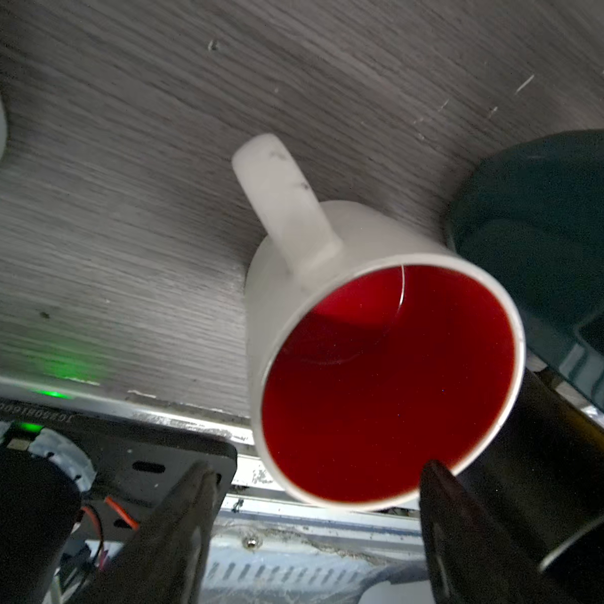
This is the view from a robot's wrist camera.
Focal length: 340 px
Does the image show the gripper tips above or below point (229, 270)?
Below
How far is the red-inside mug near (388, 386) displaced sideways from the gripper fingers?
Right 0.035 meters
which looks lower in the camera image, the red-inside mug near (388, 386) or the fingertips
The fingertips
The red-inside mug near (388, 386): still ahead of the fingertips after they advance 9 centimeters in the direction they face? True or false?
False
